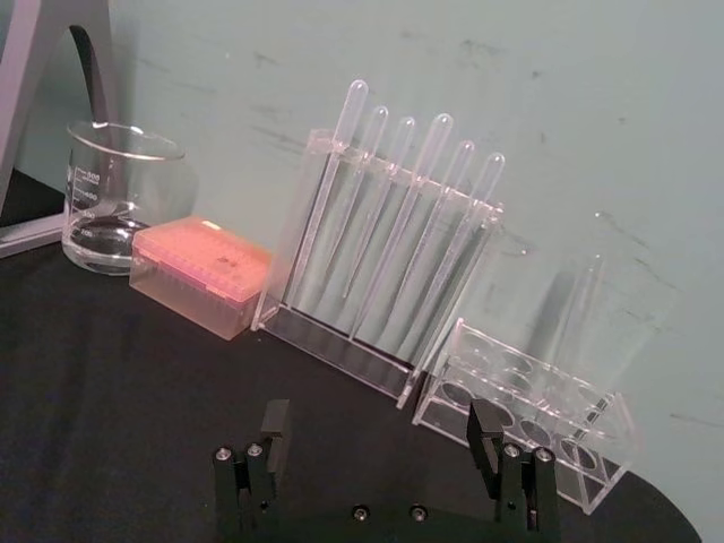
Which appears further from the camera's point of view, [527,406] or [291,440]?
[527,406]

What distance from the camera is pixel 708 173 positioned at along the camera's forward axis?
1.062 ft

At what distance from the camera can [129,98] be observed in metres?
0.450

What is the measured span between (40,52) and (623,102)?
17.17 inches

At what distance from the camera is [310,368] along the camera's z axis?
0.389 m

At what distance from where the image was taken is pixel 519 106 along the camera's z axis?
1.138ft

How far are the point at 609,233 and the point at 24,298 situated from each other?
1.520ft

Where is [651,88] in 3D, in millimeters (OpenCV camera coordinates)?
(210, -132, 317)

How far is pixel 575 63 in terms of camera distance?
1.070 ft

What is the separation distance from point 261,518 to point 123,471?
179 mm

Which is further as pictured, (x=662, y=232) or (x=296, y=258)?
(x=296, y=258)

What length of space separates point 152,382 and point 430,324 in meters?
0.243

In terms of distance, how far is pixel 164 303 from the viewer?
0.392 metres

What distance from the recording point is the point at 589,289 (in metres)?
0.376

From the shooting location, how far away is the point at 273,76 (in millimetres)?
399

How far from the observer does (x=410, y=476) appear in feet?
1.056

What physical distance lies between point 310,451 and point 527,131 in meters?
0.293

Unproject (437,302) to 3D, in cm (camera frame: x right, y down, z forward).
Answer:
(7.3, 2.9, 41.4)

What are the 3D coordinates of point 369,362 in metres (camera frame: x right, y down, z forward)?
(0.010, 0.086, 0.422)

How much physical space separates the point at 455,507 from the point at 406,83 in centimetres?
32.8
